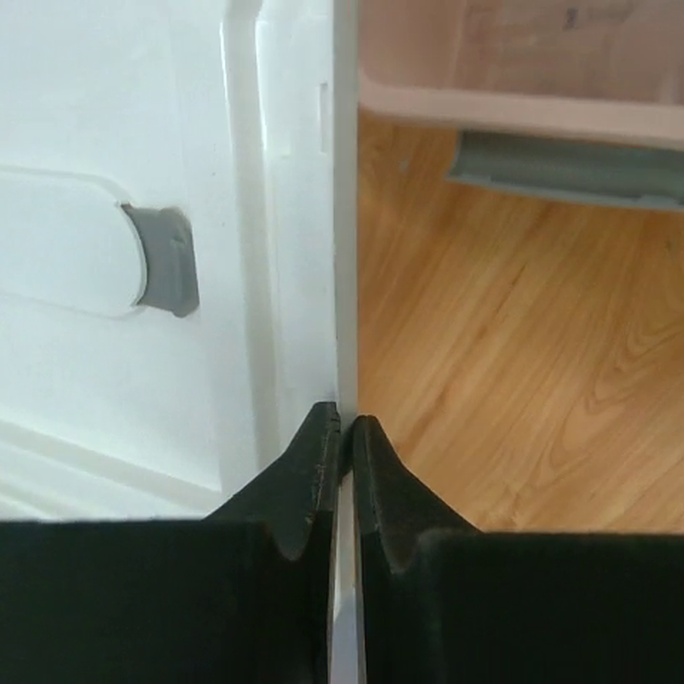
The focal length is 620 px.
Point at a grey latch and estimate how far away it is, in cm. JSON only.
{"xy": [164, 231], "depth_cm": 16.8}
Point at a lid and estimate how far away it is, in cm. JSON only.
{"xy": [47, 213], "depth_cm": 18.3}
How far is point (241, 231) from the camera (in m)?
0.146
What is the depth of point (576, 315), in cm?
37.4
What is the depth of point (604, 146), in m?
0.238
